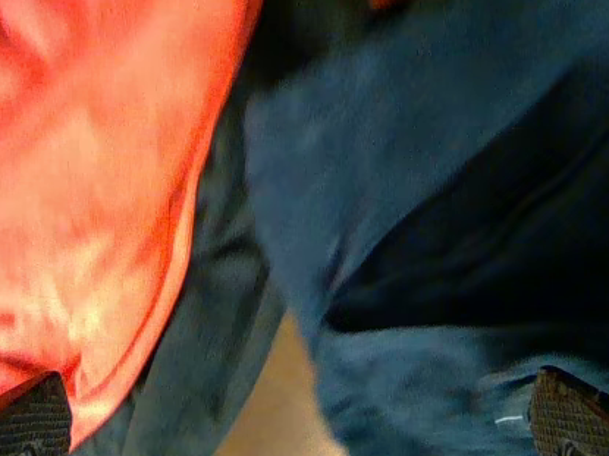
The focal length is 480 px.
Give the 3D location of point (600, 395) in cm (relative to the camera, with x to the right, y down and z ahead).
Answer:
(4.9, 2.8, 7.8)

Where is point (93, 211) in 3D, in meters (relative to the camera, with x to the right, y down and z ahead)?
(-0.075, -0.006, 0.168)

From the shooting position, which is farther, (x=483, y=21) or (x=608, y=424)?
(x=483, y=21)

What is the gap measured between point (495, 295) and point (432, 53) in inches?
3.17

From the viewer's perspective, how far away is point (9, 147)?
0.18 meters

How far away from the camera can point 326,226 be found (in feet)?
0.54

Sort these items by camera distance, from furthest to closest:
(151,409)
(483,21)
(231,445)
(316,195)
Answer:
(231,445)
(151,409)
(316,195)
(483,21)

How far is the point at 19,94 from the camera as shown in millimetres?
168

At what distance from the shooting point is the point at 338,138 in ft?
0.50

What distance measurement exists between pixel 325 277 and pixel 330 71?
0.07 metres

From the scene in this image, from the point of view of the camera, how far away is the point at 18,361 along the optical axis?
8.49 inches

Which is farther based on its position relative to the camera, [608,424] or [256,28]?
[256,28]

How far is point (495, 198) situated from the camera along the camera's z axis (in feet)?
0.49

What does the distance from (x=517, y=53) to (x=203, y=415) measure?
167 millimetres

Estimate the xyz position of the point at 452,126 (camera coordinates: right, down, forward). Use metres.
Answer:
(0.045, -0.031, 0.145)

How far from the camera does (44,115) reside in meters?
0.17

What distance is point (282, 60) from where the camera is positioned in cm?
15.0

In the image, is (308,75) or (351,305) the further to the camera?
(351,305)

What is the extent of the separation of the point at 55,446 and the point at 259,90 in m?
0.11

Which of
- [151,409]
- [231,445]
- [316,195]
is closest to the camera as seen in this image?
[316,195]

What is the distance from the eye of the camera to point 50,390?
0.09 meters

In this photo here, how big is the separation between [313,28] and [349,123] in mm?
31

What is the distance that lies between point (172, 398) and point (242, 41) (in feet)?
0.43
